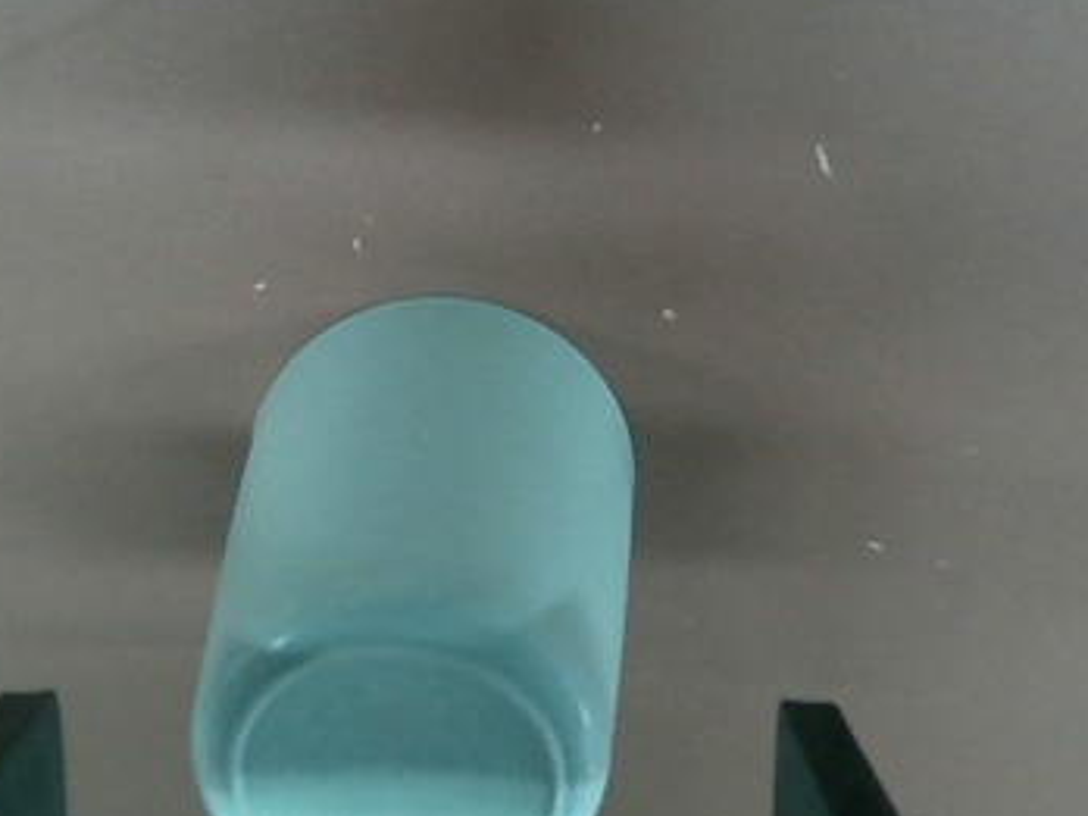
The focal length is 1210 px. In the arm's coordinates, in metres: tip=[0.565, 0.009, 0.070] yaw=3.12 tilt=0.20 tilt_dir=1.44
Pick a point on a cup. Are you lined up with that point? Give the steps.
Cup: pixel (417, 598)
Spot straight below the gripper: (431, 729)
Gap right in the image ≈ 0.000 m
Gap up in the image ≈ 0.023 m
Image right, in the arm's axes = (cos(yaw), sin(yaw)) = (cos(3.12), sin(3.12)) = (-1.000, 0.022)
Image up, in the arm's axes = (-sin(yaw), cos(yaw)) = (-0.022, -1.000)
Move = gap right * image right + gap up * image up = 0.000 * (-1.000, 0.022) + 0.023 * (-0.022, -1.000) = (-0.001, -0.023) m
New position = tip + move = (0.565, 0.009) + (-0.001, -0.023) = (0.564, -0.014) m
Distance to move = sqrt((-0.001)^2 + (-0.023)^2) = 0.023 m
Lined up (within 0.02 m)? 0.023 >= 0.02, so no
